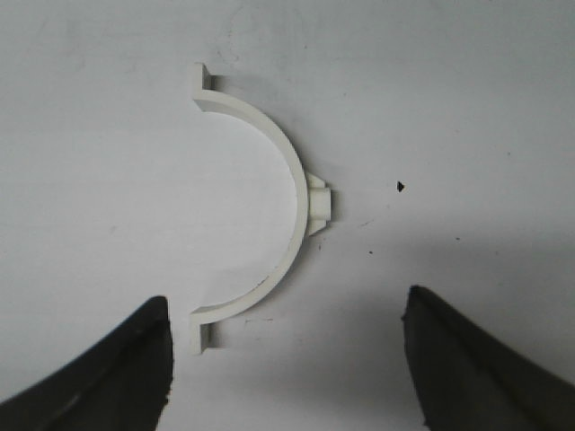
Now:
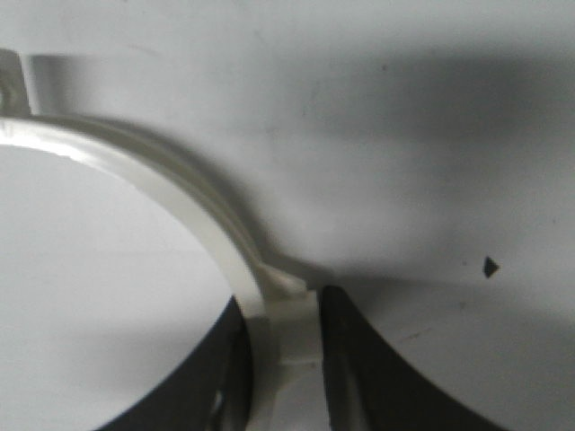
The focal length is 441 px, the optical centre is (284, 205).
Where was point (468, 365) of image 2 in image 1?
[394, 242]
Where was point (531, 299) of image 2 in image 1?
[423, 205]
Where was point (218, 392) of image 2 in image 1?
on the gripper
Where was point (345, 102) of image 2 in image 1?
[327, 109]
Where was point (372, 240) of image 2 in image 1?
[341, 175]
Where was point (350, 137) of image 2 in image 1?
[329, 125]
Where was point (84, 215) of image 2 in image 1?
[199, 161]
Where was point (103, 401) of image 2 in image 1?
[197, 264]
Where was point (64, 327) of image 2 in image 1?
[181, 221]
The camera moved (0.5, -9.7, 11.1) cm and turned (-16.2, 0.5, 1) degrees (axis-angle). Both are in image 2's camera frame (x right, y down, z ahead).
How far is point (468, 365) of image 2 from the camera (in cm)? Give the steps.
In image 1: (394, 242)
Lens distortion: small
Without the rotation = (394, 242) rotated by (16.2, -0.5, -1) degrees = (391, 114)
Parallax in y = 114 - 365 = -251 px
Pixels from centre = 114 - 205 = -91 px
Depth = (focal length × move down - pixels from centre × move ahead) / parallax = (441 × (-9.7) - (-91) × 11.1) / (-251) = (-4277.7 - (-1010.1)) / (-251) = -3267.6 / (-251) = 13.0 cm
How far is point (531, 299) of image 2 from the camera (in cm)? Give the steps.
In image 1: (423, 205)
Lens distortion: small
Without the rotation = (423, 205) rotated by (16.2, -0.5, -1) degrees = (423, 75)
Parallax in y = 75 - 299 = -224 px
Pixels from centre = 75 - 205 = -130 px
Depth = (focal length × move down - pixels from centre × move ahead) / parallax = (441 × (-9.7) - (-130) × 11.1) / (-224) = (-4277.7 - (-1443)) / (-224) = -2834.7 / (-224) = 12.7 cm
